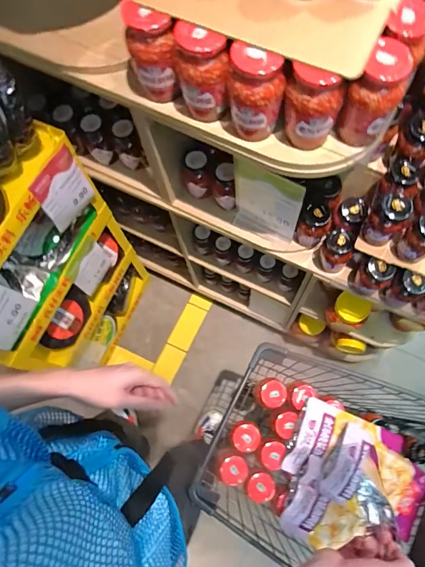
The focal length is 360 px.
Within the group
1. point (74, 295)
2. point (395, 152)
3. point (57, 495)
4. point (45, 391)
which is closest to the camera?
point (57, 495)

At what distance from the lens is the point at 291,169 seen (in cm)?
59.8

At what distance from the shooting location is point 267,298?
4.079 ft

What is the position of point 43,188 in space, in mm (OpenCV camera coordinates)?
(-368, -201, 863)

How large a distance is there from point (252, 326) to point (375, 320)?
56.5 centimetres

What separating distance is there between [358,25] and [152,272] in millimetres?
1246

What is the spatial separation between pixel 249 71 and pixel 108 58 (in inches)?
11.85

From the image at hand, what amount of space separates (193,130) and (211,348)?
1.07 meters

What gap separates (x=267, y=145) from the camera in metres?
0.60

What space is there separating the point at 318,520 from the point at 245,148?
2.714 feet

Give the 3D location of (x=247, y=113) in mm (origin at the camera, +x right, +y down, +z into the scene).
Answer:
(57, -236, 538)

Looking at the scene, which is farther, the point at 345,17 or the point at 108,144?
the point at 108,144

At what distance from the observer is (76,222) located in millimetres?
1114

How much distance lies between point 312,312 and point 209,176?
0.55 meters

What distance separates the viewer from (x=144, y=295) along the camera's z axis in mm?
1658

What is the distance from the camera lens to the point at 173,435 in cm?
139.4

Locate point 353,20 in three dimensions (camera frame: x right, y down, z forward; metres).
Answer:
(0.196, -0.348, 0.511)

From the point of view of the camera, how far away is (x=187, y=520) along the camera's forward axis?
2.360ft

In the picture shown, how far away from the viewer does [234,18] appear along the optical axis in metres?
0.51

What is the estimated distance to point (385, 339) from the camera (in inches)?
41.70

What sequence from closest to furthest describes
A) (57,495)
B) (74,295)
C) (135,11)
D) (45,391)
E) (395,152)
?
(57,495), (45,391), (135,11), (395,152), (74,295)

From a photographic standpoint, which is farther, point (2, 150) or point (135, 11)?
point (2, 150)

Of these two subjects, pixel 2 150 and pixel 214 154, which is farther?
pixel 214 154
